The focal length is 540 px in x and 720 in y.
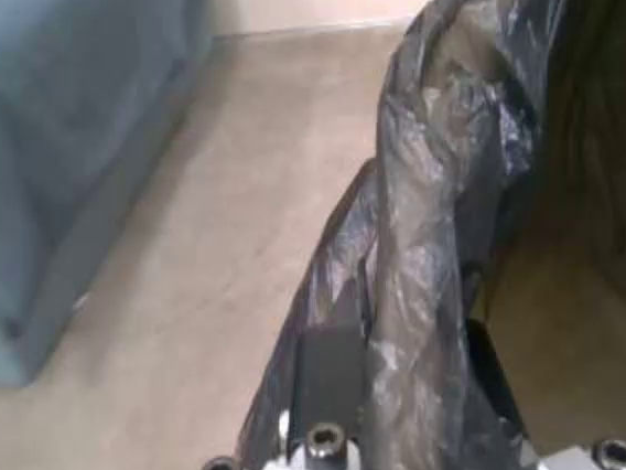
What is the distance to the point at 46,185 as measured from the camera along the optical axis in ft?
2.02

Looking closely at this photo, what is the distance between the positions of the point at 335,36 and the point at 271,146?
353mm

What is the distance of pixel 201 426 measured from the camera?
0.62 metres

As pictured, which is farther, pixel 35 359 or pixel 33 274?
pixel 35 359

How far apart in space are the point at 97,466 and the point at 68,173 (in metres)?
0.26

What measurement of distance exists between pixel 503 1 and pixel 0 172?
1.773 ft

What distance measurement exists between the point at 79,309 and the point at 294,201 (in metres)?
0.33

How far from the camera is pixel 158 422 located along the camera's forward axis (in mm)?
627

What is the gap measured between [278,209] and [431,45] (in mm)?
718

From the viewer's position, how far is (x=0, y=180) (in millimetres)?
547

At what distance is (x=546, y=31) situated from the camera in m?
0.14

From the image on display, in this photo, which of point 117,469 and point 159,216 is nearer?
point 117,469

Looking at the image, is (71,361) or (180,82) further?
(180,82)

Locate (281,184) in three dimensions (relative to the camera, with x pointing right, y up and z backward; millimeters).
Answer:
(-49, 59, -896)

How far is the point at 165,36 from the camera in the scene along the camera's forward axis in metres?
0.90

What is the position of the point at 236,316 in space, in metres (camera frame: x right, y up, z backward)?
(-0.100, -0.081, -0.718)

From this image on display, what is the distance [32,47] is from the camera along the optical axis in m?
0.62

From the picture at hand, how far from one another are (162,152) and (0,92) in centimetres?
44.2

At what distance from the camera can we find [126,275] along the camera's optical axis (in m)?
0.80

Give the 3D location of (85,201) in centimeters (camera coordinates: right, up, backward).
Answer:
(-28.4, 3.0, -69.8)

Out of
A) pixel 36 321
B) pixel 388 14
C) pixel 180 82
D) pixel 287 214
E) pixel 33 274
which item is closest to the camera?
pixel 33 274

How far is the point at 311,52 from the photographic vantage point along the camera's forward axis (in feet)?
3.90

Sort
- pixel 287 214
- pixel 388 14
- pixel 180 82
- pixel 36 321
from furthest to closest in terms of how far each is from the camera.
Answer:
pixel 388 14, pixel 180 82, pixel 287 214, pixel 36 321
